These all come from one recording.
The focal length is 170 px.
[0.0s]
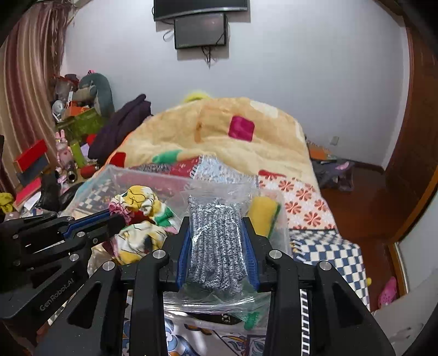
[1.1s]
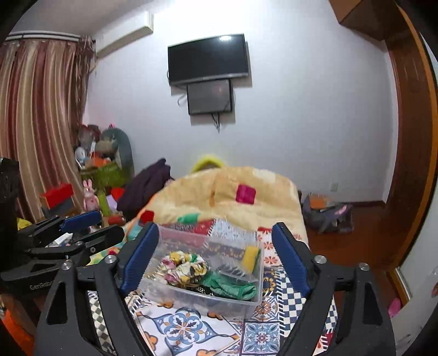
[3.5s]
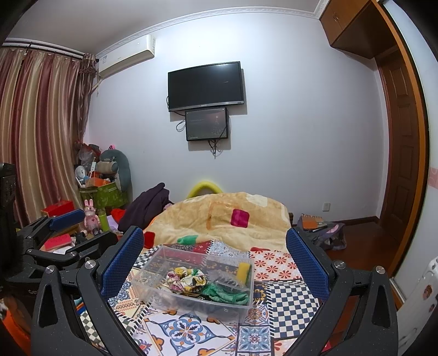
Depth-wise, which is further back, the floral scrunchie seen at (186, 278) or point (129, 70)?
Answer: point (129, 70)
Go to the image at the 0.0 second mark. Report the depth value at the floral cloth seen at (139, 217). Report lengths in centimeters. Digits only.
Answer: 14.9
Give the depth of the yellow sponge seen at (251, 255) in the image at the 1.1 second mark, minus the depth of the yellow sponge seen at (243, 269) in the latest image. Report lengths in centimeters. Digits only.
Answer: -4.7
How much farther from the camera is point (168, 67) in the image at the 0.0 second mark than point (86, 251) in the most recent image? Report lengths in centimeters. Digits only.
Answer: 104.1
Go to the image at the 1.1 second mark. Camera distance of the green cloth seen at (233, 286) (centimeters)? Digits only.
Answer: 24.0
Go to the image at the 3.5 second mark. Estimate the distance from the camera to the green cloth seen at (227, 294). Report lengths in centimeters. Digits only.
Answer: 27.8
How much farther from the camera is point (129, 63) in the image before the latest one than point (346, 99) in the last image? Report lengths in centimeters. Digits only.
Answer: 19.2
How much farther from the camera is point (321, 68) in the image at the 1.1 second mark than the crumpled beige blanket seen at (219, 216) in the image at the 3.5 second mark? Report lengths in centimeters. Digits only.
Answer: 24.2
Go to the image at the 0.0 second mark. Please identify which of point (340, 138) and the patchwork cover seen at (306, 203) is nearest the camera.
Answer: patchwork cover seen at (306, 203)
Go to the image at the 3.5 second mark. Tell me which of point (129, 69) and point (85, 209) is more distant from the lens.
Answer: point (129, 69)
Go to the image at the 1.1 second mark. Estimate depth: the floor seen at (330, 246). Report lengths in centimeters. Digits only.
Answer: 100.4
